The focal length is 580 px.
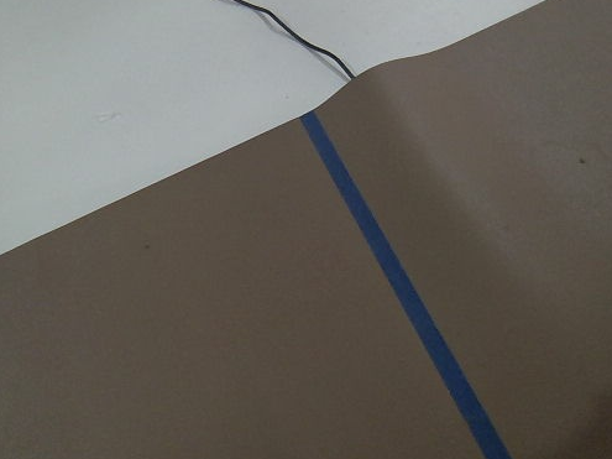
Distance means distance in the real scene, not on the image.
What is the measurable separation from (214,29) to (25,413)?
1.379 feet

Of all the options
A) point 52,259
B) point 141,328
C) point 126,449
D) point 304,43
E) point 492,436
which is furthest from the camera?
point 304,43

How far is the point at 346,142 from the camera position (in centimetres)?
35.5

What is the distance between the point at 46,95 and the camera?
59.9cm

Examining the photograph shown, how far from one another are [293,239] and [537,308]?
135 millimetres

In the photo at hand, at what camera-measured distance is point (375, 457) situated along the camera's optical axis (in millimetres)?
264

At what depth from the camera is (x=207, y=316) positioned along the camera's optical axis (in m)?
0.320

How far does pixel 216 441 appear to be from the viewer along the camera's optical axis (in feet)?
0.932

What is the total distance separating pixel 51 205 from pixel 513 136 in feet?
1.309

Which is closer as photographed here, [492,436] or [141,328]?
[492,436]

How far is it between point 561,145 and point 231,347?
0.215 m

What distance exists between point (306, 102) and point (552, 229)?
0.912ft

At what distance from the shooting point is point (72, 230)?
14.63 inches

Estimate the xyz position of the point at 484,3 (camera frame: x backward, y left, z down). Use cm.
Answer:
(-53.5, -16.3, -20.7)

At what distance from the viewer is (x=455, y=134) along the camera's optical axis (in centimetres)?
34.2

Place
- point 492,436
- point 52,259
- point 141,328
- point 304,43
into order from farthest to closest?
point 304,43 → point 52,259 → point 141,328 → point 492,436

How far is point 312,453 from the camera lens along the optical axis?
271 millimetres

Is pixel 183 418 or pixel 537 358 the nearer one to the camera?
pixel 537 358

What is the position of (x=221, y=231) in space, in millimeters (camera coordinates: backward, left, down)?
(-345, 50, 2)

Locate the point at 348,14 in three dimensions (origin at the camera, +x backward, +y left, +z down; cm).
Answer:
(-56.5, -4.1, -20.8)

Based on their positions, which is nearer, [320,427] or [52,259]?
[320,427]

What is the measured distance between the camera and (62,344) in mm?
332

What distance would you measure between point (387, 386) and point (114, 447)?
0.475 feet
